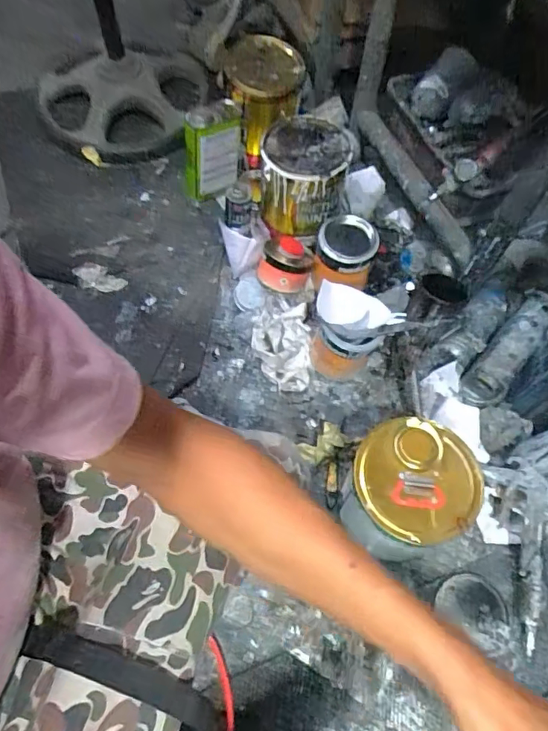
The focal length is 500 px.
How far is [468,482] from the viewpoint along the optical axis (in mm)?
638

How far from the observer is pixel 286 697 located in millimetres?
713

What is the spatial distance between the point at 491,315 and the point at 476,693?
2.405 ft

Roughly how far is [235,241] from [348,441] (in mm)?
453

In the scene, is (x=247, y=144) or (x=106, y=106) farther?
(x=106, y=106)

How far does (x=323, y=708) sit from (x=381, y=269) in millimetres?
787

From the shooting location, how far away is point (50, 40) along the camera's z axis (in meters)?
1.230

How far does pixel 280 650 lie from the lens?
0.734m

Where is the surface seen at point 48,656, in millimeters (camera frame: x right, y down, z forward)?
(-181, 233, 401)

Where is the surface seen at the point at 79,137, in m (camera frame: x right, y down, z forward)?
(-0.443, -0.519, 1.136)

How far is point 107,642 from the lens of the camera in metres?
0.409

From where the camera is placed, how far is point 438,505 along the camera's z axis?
62.8 centimetres

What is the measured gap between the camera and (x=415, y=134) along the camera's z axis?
97.1 centimetres

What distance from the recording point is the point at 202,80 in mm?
1259

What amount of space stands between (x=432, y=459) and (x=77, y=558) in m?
0.438

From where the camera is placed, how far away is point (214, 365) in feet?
3.060

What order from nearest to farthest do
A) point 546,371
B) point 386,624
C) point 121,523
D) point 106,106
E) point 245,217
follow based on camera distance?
point 386,624
point 121,523
point 546,371
point 245,217
point 106,106

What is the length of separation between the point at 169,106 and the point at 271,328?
2.178 feet

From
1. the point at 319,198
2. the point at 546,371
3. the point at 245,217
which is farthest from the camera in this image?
the point at 245,217

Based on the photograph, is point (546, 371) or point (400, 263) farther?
point (400, 263)

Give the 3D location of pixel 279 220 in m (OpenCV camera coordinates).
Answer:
(0.011, -0.291, 1.004)

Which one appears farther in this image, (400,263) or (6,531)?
(400,263)

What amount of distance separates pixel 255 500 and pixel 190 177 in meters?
0.885
